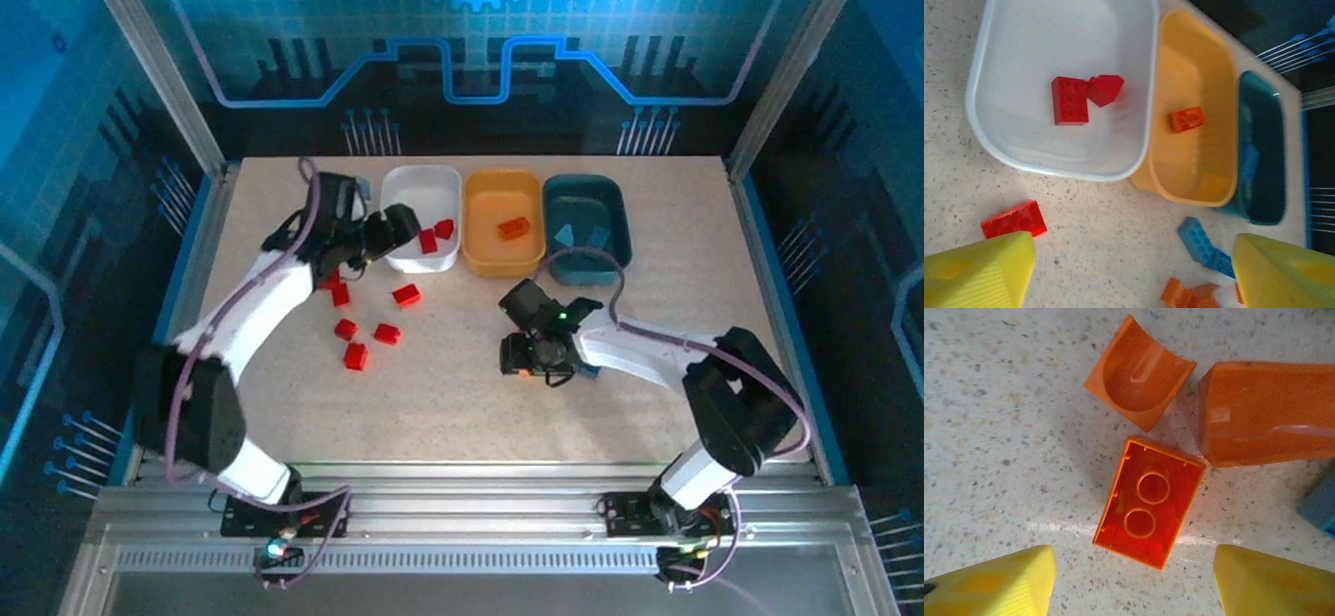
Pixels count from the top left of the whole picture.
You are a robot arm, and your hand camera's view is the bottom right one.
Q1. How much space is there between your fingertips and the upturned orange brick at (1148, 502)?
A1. 2 cm

